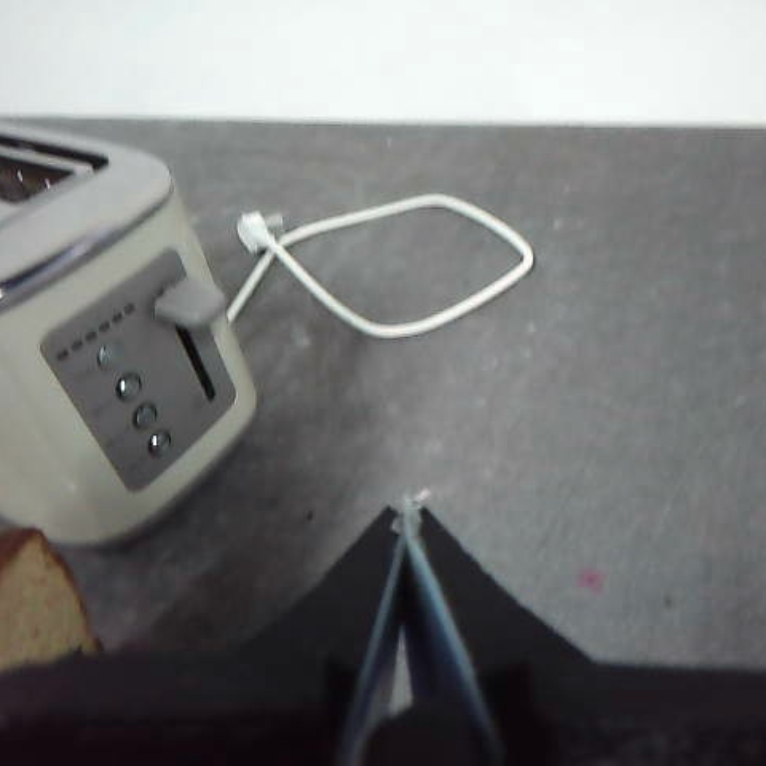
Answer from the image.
Work out how far left or right the toaster @ (77, 383) is from the claw. Measure in meters. Reply in plain English. Answer: Approximately 0.154 m left.
How far in the gripper's pointing direction does the toaster @ (77, 383) lie beyond the fingertips? Measure in meters. Reply in plain English. Answer: Around 0.190 m forward.
what move, relative to the hand itself, reaches the bread @ (7, 607)
Measure in meters. Reply in plain English. Answer: Roughly 0.126 m left, 0.072 m down and 0.066 m forward.
